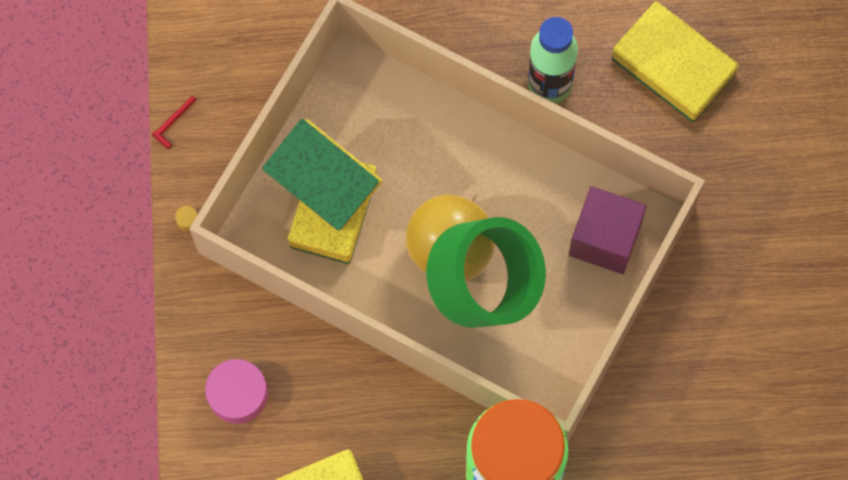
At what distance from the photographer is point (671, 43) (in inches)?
77.89

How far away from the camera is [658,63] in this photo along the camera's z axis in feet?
6.472

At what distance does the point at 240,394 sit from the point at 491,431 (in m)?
0.260

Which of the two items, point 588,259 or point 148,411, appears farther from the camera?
point 148,411

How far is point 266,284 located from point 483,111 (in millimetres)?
263

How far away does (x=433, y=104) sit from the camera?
198.8 cm

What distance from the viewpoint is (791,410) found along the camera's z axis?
74.84 inches

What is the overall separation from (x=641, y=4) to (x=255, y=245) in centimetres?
43.4

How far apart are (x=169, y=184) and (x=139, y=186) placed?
0.971 m

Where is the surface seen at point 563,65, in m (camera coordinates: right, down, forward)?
(0.125, -0.157, 1.906)

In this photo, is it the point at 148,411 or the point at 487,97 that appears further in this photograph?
the point at 148,411

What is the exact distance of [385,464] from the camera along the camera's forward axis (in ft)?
6.206

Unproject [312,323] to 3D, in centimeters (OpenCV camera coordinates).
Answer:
(-10.2, 7.6, 193.1)

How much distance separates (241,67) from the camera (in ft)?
6.578

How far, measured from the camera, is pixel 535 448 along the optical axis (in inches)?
68.64

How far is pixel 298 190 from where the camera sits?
1887 millimetres

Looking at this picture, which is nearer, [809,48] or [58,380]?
[809,48]
